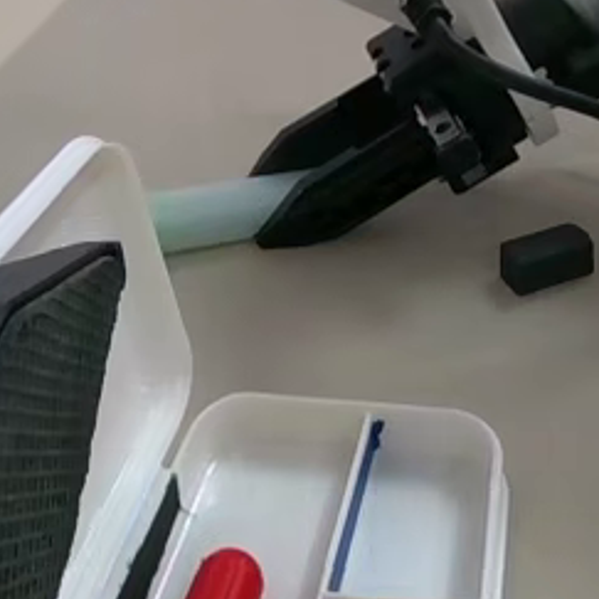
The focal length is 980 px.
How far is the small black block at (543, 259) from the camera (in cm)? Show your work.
Physical size ≈ 3.1 cm
Opposite edges: (502, 272), (592, 245)
Size in pixels = sqrt((592 - 502)^2 + (272 - 245)^2) = 94 px
Depth = focal length * physical size / size in pixels = 980 * 3.1 / 94 = 32.3 cm
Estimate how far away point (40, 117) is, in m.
0.48
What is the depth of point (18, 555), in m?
0.07
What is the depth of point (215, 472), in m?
0.27
